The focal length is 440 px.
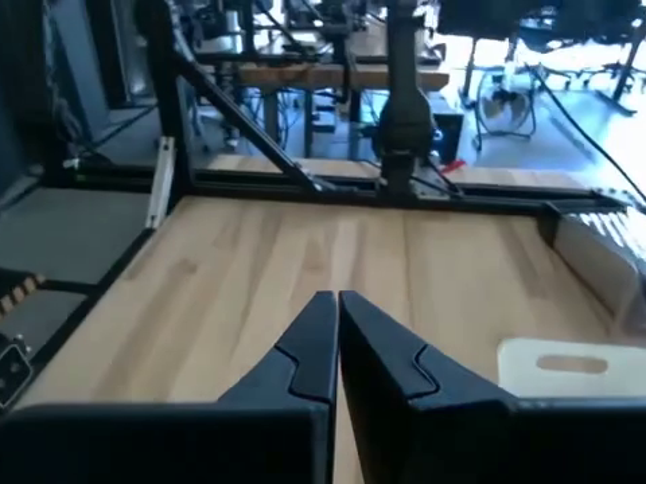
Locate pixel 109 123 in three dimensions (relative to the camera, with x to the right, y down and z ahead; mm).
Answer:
(-1809, -1010, 3605)

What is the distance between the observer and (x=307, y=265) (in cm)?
58.6

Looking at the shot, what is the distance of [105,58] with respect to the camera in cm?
358.5

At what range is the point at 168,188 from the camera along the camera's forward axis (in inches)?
26.98

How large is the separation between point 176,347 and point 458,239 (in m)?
0.413

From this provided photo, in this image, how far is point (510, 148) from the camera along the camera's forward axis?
10.405 ft

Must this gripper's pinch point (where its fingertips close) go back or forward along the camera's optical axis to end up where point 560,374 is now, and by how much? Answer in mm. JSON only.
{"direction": "forward", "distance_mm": 260}

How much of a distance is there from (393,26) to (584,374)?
0.486 m

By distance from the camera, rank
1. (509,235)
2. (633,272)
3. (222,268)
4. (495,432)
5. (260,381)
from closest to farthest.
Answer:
(495,432) → (260,381) → (633,272) → (222,268) → (509,235)

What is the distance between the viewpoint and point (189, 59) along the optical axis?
0.626 meters

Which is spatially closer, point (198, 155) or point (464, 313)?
point (464, 313)

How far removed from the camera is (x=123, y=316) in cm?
49.6

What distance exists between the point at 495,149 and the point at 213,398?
3.145 m

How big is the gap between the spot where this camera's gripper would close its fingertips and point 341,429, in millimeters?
311

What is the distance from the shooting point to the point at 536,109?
393.4 cm

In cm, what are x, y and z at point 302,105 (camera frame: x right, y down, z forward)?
(-13.8, -88.7, 283.2)

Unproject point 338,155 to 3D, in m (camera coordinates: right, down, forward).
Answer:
(0.092, -0.538, 2.716)

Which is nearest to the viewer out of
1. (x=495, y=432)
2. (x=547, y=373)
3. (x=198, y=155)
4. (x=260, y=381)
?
(x=495, y=432)

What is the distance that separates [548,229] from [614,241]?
0.405ft

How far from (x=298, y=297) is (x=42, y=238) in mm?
2208

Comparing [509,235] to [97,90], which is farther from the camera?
[97,90]

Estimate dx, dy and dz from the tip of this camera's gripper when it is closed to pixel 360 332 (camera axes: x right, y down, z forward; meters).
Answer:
(0.002, 0.000, -0.027)

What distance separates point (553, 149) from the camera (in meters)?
3.150

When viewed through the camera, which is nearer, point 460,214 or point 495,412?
point 495,412

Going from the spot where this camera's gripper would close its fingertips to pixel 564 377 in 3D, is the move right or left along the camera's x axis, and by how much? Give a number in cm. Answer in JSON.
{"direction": "right", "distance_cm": 19.5}

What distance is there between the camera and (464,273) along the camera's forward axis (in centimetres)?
57.5

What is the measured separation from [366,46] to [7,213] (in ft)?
7.210
